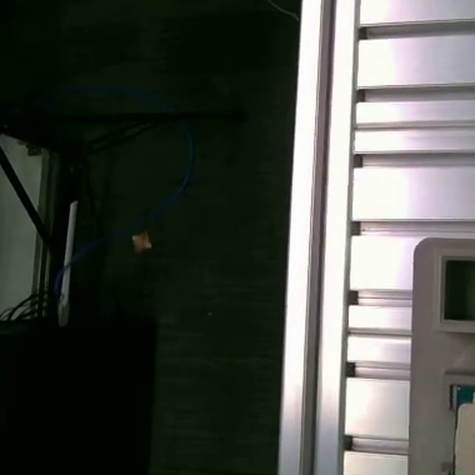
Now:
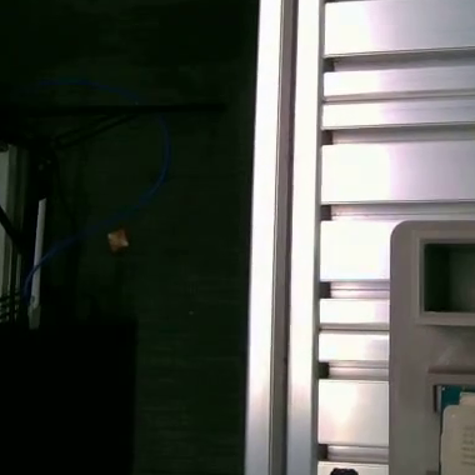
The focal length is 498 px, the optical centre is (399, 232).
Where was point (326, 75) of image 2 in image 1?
[359, 105]
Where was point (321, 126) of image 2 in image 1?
[353, 151]
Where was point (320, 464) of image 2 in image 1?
[346, 454]
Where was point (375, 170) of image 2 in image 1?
[402, 191]
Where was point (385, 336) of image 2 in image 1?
[408, 341]
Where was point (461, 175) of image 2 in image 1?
out of view
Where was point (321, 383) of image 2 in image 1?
[349, 381]
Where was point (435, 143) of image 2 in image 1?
[457, 168]
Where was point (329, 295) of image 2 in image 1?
[357, 302]
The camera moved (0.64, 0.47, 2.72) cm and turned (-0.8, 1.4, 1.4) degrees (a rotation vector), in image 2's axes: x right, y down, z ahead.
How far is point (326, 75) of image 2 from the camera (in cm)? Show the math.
Same point in image 1: (359, 105)
Lens distortion: small
With the camera's turn undone = (359, 105) rotated by (0.8, -1.4, -1.4) degrees = (343, 98)
Disparity in y = 98 - 75 = 23 px
Pixels from centre = 98 - 232 = -134 px
Depth = (focal length * move down - pixels from centre * move ahead) / disparity = (498 * 0.47 - (-134) * 2.72) / 23 = (234.06 - (-364.48)) / 23 = 598.54 / 23 = 26.0 cm
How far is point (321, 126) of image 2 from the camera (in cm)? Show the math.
Same point in image 1: (353, 151)
Lens distortion: small
With the camera's turn undone = (353, 151) rotated by (0.8, -1.4, -1.4) degrees = (339, 145)
Disparity in y = 145 - 126 = 19 px
Pixels from centre = 145 - 232 = -87 px
Depth = (focal length * move down - pixels from centre * move ahead) / disparity = (498 * 0.47 - (-87) * 2.72) / 19 = (234.06 - (-236.64)) / 19 = 470.7 / 19 = 24.8 cm
